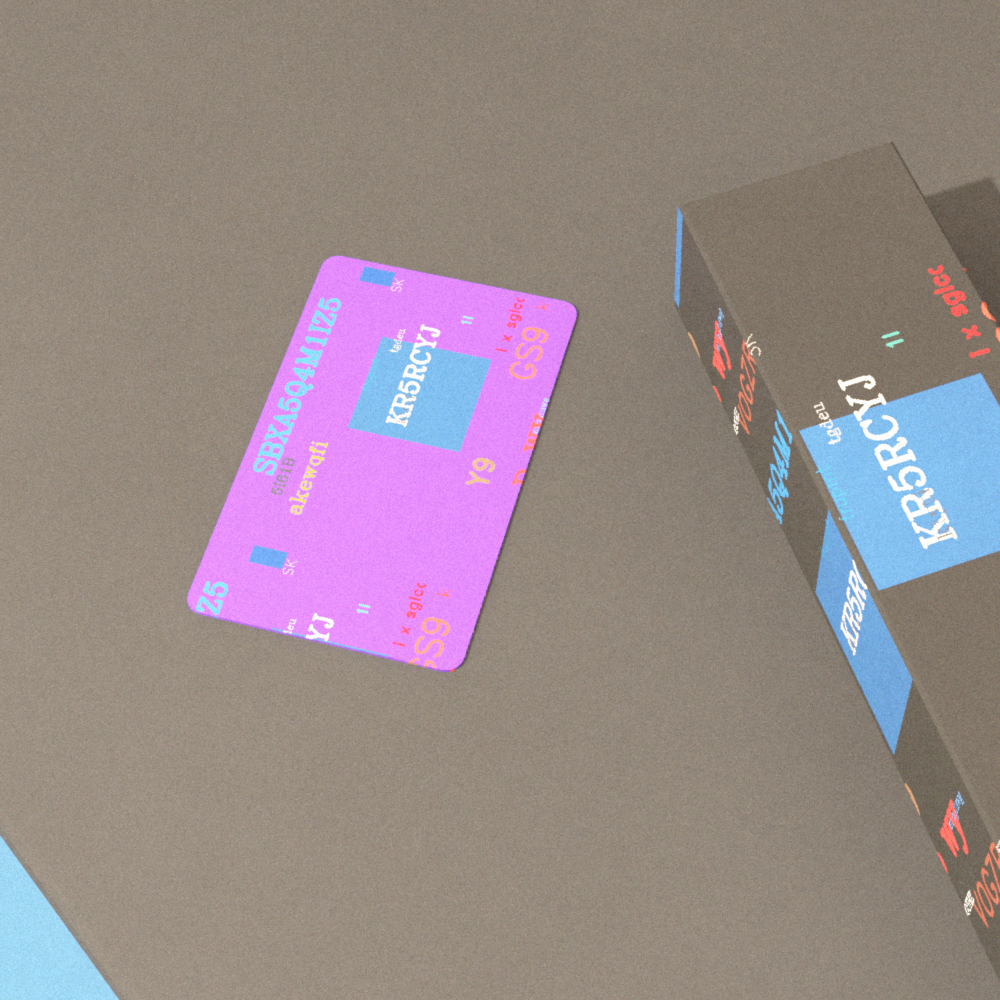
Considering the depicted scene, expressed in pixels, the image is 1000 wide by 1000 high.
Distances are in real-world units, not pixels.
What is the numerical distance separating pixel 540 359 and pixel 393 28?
9.6cm

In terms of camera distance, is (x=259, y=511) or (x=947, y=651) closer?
(x=947, y=651)

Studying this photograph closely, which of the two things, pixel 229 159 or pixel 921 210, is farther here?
pixel 229 159

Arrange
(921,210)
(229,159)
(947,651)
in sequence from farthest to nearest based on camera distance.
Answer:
(229,159) > (921,210) > (947,651)

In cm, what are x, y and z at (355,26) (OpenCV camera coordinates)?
(-3.2, -10.5, 49.1)

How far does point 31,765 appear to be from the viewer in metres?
0.401

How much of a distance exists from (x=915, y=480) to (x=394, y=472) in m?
0.102

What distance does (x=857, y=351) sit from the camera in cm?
40.0

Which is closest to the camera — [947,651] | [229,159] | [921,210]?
[947,651]

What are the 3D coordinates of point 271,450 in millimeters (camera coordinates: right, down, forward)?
(-45, -10, 433)

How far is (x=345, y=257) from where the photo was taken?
1.499 feet

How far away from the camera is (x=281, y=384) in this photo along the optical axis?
1.447ft

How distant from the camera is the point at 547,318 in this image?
44.6 centimetres

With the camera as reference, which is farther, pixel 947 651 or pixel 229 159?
pixel 229 159

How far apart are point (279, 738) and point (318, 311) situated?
0.095m

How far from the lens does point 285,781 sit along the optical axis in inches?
15.63

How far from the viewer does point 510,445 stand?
431 millimetres

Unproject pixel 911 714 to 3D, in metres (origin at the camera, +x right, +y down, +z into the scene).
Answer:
(0.069, 0.036, 0.373)

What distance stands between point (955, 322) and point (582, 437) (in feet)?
0.248

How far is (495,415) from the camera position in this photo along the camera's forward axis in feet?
1.426

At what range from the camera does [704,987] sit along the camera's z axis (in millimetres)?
374

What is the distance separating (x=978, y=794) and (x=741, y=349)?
0.318 ft

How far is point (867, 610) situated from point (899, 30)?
0.529 ft
